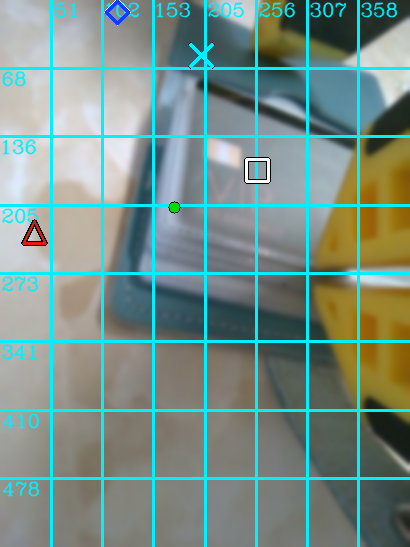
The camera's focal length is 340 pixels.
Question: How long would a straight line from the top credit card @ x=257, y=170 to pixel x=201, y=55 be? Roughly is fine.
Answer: 6 cm

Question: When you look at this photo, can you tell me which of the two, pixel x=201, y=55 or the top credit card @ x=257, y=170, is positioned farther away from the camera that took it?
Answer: pixel x=201, y=55

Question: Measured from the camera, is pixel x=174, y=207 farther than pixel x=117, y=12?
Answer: no

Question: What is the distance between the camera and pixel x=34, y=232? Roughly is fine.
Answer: 8 cm

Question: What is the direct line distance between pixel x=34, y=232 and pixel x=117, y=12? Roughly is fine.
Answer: 11 cm

